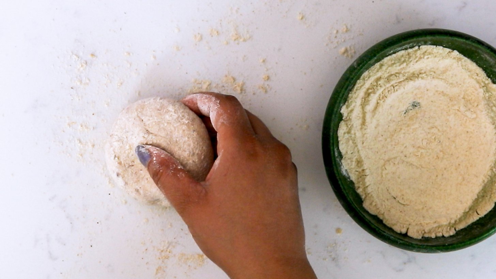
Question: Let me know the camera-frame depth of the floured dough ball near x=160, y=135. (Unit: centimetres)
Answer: 43.3 cm

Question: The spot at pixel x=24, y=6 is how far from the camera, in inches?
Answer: 19.6 in

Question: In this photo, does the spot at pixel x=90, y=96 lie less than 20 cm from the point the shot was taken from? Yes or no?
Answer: no

